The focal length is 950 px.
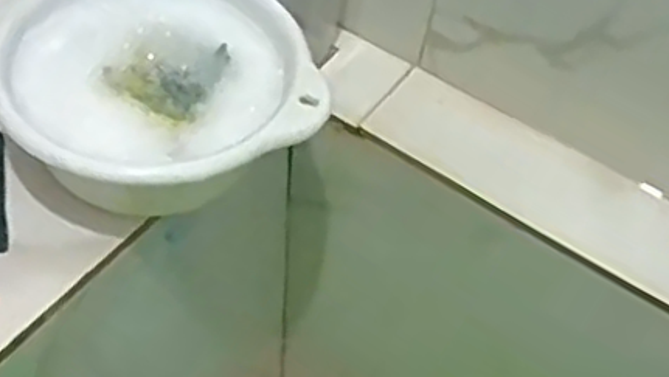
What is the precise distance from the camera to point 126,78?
2.013ft

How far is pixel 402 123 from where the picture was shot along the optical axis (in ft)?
2.328

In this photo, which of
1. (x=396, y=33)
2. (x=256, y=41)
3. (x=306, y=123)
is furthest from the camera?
(x=396, y=33)

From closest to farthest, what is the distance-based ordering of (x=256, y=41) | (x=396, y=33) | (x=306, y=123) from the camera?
(x=306, y=123), (x=256, y=41), (x=396, y=33)

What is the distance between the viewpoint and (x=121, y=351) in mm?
651

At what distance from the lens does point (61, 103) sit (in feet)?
1.924

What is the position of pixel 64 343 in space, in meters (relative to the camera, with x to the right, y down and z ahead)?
(-0.172, 0.099, 0.592)

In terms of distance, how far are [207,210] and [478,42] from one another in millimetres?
234

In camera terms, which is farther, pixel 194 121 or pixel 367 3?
pixel 367 3

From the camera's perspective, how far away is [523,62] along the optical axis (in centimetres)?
68.3

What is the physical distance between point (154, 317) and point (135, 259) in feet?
0.218

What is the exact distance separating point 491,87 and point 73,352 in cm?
35.7

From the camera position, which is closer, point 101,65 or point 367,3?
point 101,65

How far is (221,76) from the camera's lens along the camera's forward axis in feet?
2.069

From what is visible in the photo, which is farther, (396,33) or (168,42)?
(396,33)

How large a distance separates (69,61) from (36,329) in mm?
173

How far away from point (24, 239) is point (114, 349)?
0.102 metres

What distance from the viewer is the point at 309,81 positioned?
60.4 centimetres

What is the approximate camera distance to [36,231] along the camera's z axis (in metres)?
0.599

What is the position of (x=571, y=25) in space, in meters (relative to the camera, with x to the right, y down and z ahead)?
(0.155, -0.107, 0.635)

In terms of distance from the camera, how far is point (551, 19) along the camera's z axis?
2.103 ft

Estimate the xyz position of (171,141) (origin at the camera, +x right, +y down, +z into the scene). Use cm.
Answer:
(-10.3, -3.0, 59.3)

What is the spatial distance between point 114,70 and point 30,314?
168 millimetres
